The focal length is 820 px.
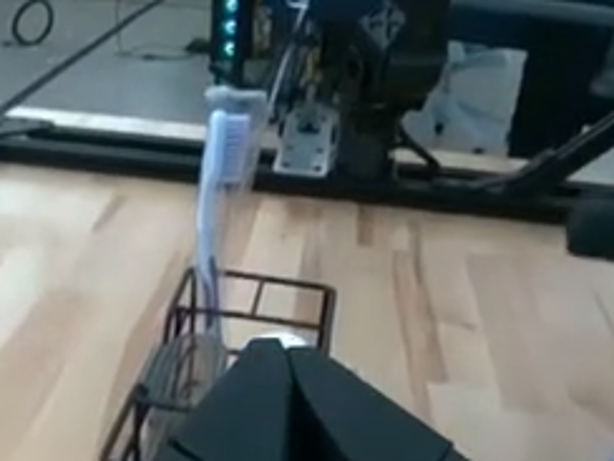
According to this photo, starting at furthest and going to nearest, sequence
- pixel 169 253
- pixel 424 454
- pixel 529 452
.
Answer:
pixel 169 253 > pixel 529 452 > pixel 424 454

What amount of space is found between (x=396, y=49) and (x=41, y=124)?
0.360 metres

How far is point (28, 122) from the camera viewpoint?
0.804m

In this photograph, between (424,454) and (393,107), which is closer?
(424,454)

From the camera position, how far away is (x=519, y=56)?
103.2cm

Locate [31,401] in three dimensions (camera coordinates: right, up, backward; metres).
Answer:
(-0.155, -0.097, -0.444)

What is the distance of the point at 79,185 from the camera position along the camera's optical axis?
0.712m

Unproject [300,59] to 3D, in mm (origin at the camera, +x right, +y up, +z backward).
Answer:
(-8, 159, -763)

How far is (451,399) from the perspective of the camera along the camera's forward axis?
1.638ft

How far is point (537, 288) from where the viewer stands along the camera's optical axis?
2.098 feet

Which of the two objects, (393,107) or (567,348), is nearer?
(567,348)

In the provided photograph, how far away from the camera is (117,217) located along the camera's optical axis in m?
0.662

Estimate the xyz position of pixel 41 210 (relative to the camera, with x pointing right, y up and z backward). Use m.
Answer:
(-0.222, 0.017, -0.661)

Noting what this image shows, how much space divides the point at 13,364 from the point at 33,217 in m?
0.201

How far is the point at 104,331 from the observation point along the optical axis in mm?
513

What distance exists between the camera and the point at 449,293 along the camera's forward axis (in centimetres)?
61.5

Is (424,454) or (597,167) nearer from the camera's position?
(424,454)

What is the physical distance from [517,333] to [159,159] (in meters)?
0.359

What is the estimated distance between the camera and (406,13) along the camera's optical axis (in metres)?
0.686

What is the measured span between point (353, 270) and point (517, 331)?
126 mm

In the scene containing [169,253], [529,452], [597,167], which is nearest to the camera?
[529,452]

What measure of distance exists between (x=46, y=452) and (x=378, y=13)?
459 millimetres

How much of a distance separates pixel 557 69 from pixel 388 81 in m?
0.389
